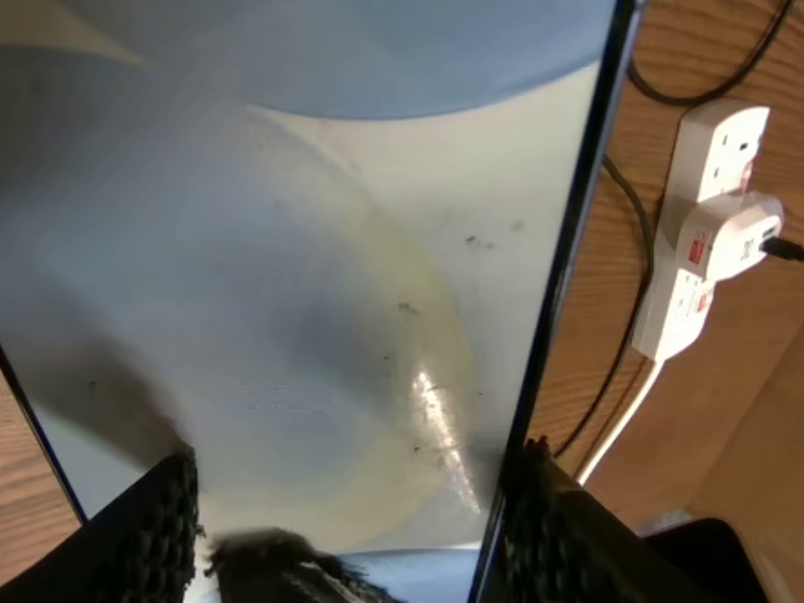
If the gripper pulled the white adapter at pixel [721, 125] sideways toward itself, which way would the white adapter slide, right or left, from the camera's view? -> left
If this picture were rotated 180 degrees, would the phone end up to the right or left of the white adapter? -> right
When rendering a z-buffer whose values increase with distance from the camera, which has the larger value, the phone or the white adapter? -> the white adapter
